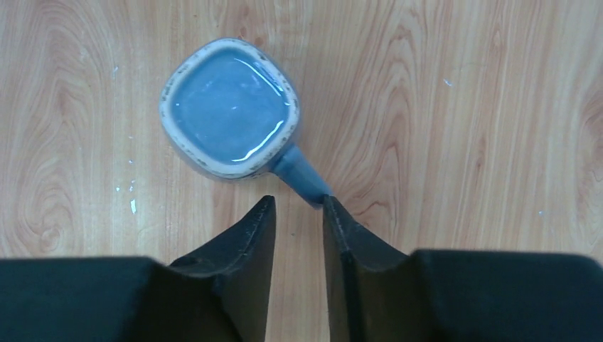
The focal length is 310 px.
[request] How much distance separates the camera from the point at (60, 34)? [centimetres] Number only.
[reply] 16.9
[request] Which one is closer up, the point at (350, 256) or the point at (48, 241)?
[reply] point at (350, 256)
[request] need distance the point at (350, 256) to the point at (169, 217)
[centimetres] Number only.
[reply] 14.5
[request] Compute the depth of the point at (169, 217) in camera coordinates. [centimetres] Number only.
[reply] 18.9
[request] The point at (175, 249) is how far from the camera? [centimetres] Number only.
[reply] 19.1
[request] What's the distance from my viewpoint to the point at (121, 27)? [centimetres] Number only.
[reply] 17.3
